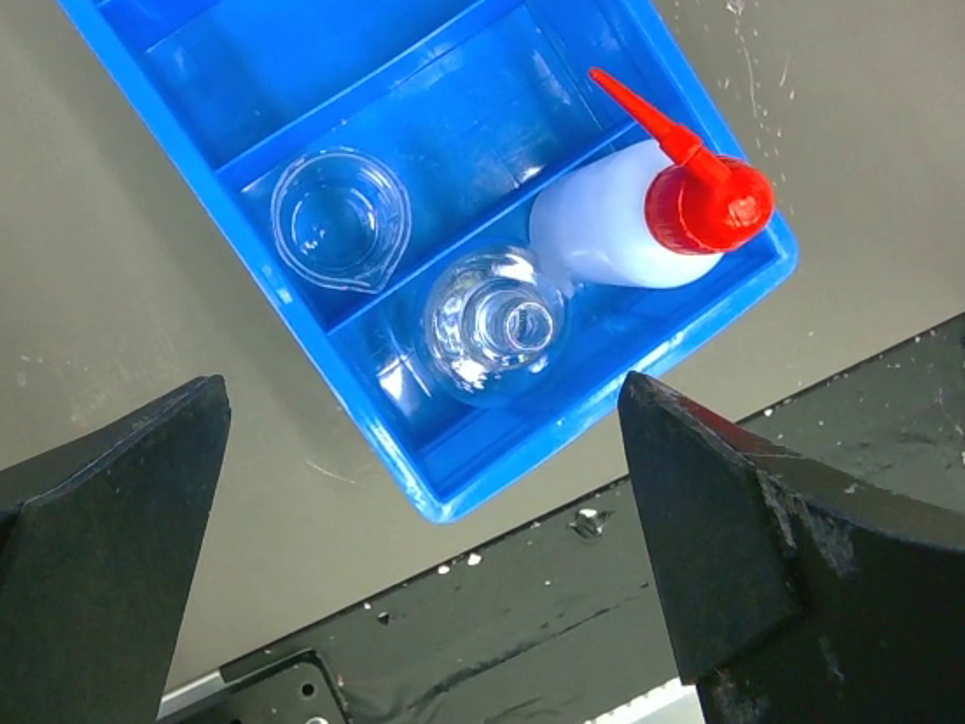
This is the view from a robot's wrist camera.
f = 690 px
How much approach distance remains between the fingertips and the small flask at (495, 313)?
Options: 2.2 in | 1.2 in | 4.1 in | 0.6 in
4.1 in
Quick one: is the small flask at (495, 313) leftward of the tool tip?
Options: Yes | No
No
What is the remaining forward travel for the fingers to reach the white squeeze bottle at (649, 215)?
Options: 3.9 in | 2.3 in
3.9 in
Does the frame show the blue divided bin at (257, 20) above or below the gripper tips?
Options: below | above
above
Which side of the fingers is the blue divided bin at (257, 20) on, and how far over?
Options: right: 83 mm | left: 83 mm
left: 83 mm
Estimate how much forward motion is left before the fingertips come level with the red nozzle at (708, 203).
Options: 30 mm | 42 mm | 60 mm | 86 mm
86 mm
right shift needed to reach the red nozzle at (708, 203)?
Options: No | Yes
Yes
